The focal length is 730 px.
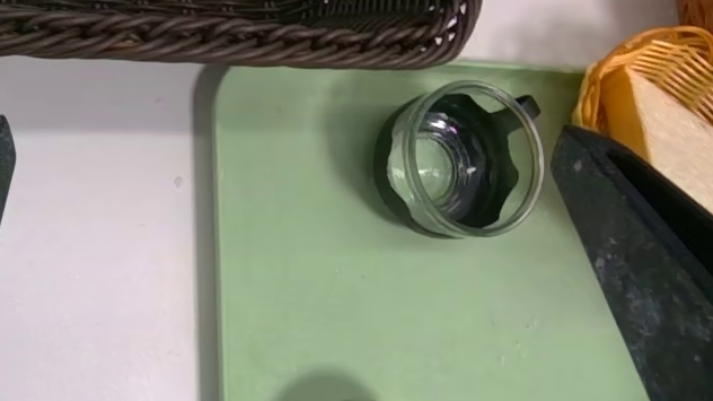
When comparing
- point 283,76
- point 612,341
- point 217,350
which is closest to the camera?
point 217,350

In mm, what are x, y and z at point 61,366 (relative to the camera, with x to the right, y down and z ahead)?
(-132, 75, 312)

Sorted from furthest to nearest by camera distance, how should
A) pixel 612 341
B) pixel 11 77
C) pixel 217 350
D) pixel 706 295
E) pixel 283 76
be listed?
1. pixel 612 341
2. pixel 283 76
3. pixel 217 350
4. pixel 11 77
5. pixel 706 295

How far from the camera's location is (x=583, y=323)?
44.7 centimetres

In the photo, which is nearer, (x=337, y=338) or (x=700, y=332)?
(x=700, y=332)

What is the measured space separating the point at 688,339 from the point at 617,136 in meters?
0.342

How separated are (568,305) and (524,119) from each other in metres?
0.124

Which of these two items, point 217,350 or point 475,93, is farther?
point 475,93

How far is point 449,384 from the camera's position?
1.317 feet

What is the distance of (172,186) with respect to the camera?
0.344 metres

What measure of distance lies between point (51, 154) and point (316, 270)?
0.143 m

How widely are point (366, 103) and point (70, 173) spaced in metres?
0.160

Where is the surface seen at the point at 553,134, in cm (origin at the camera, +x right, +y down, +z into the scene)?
(11.2, -3.9, 45.2)

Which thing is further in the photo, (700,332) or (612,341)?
(612,341)

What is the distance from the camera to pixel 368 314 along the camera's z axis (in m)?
0.384

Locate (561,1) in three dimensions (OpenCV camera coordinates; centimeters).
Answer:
(12.3, -12.3, 47.2)

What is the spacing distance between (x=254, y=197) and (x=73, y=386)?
0.405 ft

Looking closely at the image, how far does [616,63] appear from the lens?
429 millimetres

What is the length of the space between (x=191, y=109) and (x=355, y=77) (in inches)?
3.68

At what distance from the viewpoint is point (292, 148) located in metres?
0.373

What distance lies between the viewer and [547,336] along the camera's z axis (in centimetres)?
43.4

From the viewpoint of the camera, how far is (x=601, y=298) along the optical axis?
1.493 ft

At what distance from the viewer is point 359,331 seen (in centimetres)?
38.0
